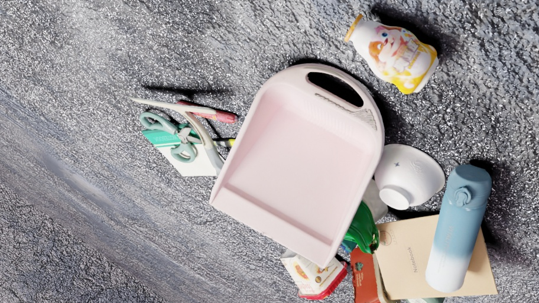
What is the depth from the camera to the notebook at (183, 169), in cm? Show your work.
Edge pixels: (141, 130), (216, 175)
Actual span across the line of sight: about 19.3 cm
Span in the image = sqrt((216 - 141)^2 + (175 - 130)^2) = 87 px
Focal length: about 540 px
Distance = focal length * actual span / span in the image = 540 * 19.3 / 87 = 119.8 cm
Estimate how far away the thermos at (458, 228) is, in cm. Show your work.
Edge pixels: (474, 165), (441, 292)
Actual span across the line of sight: about 19.7 cm
Span in the image = sqrt((474 - 441)^2 + (292 - 165)^2) = 131 px
Distance = focal length * actual span / span in the image = 540 * 19.7 / 131 = 81.2 cm
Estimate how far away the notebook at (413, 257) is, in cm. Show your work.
Edge pixels: (375, 255), (488, 256)
Actual span across the line of sight: about 19.3 cm
Span in the image = sqrt((488 - 375)^2 + (256 - 255)^2) = 113 px
Distance = focal length * actual span / span in the image = 540 * 19.3 / 113 = 92.2 cm
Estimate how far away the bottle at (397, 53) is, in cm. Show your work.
Edge pixels: (350, 26), (430, 77)
Actual span across the line of sight: about 11.1 cm
Span in the image = sqrt((430 - 350)^2 + (77 - 26)^2) = 95 px
Distance = focal length * actual span / span in the image = 540 * 11.1 / 95 = 63.1 cm
